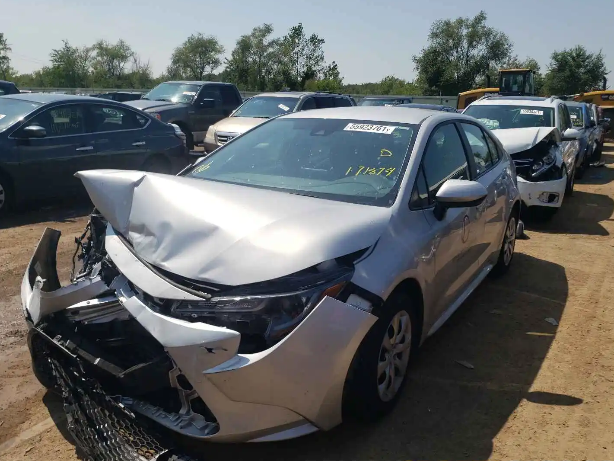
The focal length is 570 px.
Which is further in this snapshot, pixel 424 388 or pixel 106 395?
pixel 424 388

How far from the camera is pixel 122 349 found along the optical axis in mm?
3025

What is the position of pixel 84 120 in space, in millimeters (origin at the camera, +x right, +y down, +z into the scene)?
(-3266, -1610, 8538)

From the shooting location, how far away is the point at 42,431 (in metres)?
3.17

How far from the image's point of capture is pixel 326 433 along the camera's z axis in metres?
3.15

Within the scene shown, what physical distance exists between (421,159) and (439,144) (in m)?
0.44

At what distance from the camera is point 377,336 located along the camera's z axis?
2921mm

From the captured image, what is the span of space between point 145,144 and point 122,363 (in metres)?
6.83

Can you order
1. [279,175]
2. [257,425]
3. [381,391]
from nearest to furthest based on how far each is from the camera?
1. [257,425]
2. [381,391]
3. [279,175]

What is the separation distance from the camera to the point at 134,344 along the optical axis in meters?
3.02

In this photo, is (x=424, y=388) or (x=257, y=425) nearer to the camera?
(x=257, y=425)

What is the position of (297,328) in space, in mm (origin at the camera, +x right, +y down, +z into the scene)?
(-42, 437, 2548)

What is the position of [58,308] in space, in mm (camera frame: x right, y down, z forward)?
(-1315, 414, 3063)

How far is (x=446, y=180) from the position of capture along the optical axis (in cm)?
397

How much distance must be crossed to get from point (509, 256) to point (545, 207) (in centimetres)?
280

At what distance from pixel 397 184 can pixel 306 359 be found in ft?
4.68

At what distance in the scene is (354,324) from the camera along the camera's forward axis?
272 centimetres

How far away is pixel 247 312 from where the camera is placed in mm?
2586

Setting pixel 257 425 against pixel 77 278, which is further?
pixel 77 278

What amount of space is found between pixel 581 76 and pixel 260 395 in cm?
6101

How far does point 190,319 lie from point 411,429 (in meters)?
1.46

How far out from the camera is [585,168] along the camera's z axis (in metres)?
15.1

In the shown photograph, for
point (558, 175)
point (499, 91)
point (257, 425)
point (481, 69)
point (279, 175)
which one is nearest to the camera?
point (257, 425)
